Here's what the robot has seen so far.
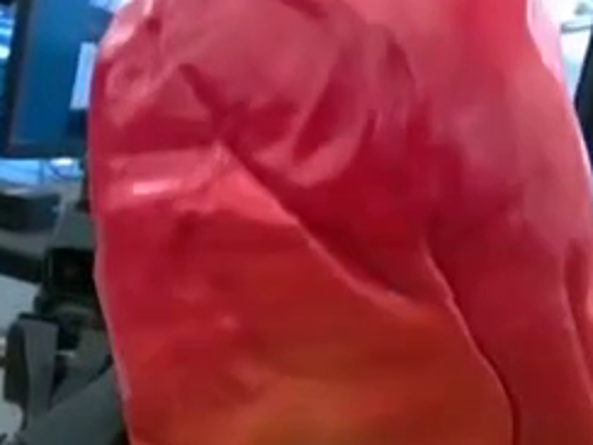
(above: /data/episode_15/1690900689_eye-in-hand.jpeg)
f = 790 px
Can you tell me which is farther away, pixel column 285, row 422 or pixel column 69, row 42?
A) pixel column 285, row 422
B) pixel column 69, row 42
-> B)
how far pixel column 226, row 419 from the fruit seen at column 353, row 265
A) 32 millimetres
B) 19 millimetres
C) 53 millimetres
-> B)
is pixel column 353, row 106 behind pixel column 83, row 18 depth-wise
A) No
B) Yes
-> A)
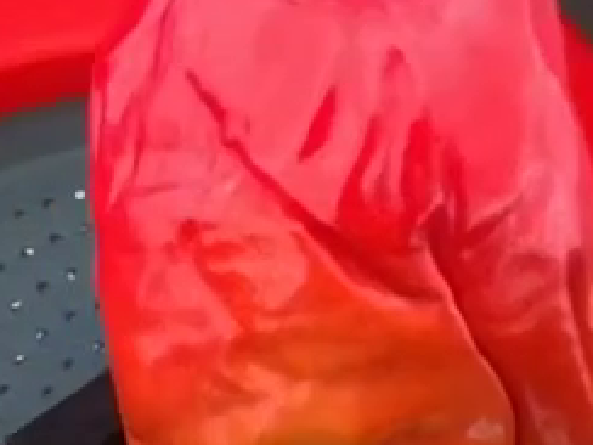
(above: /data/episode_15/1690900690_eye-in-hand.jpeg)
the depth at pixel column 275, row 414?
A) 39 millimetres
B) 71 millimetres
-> B)
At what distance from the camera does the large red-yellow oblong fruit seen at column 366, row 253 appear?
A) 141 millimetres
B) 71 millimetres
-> B)
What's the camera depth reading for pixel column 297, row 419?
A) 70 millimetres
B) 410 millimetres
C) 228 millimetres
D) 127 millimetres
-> A)
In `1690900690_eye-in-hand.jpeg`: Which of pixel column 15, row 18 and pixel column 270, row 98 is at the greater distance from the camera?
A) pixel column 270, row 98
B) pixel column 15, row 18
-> B)
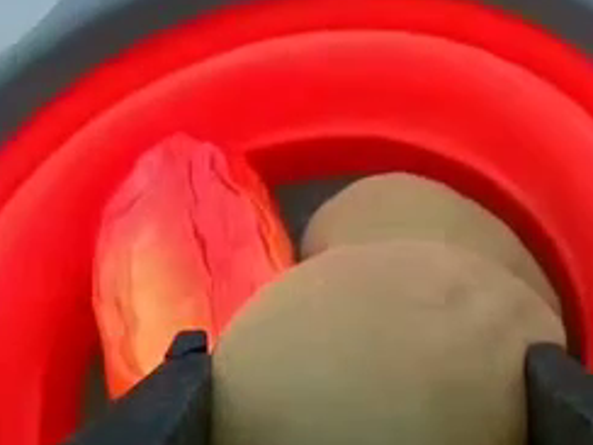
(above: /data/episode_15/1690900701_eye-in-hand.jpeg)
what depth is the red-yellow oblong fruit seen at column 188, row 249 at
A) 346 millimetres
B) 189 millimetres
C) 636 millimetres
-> B)
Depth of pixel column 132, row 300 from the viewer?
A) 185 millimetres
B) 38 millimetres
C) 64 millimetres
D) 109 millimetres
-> A)
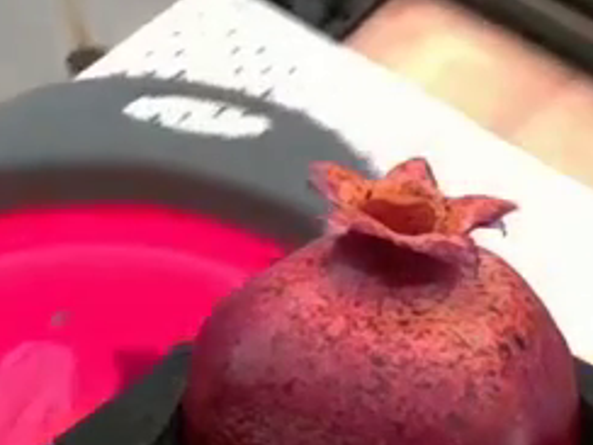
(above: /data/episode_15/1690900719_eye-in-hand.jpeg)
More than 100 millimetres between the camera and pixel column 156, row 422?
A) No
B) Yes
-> A)
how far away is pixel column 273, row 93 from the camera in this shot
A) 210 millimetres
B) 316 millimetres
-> B)
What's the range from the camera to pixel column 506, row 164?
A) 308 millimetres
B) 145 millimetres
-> A)
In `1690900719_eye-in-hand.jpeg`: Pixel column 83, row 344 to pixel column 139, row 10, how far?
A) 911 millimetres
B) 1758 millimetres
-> B)
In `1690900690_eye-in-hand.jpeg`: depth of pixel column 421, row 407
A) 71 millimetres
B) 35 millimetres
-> A)
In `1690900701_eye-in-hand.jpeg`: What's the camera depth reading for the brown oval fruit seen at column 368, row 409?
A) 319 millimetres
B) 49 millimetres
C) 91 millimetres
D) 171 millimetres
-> C)
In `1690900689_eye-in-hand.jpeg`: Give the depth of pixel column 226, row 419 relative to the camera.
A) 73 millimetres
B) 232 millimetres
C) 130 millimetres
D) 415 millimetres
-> A)
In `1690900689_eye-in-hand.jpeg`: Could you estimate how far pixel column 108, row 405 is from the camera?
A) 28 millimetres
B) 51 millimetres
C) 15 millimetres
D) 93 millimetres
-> D)
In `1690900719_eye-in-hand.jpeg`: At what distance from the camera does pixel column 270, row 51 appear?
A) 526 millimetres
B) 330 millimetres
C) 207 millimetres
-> B)
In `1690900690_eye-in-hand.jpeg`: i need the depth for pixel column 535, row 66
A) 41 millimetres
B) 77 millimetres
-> B)
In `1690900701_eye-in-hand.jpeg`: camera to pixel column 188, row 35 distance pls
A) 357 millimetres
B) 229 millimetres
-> B)
